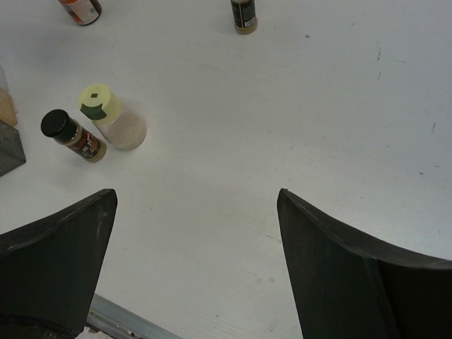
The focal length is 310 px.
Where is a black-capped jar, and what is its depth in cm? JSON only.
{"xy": [58, 127], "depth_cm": 39.2}
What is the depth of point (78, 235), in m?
0.109
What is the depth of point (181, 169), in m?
0.452
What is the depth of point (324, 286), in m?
0.092
